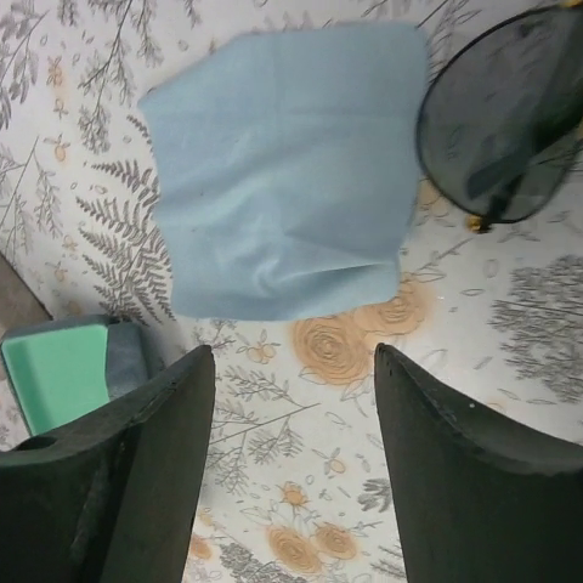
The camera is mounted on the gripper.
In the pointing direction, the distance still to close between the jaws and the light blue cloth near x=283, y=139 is 95mm.
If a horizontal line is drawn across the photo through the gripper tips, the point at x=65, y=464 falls below it.
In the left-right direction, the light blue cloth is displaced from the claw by 4mm to the left.
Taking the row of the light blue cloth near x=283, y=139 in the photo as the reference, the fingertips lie below it.
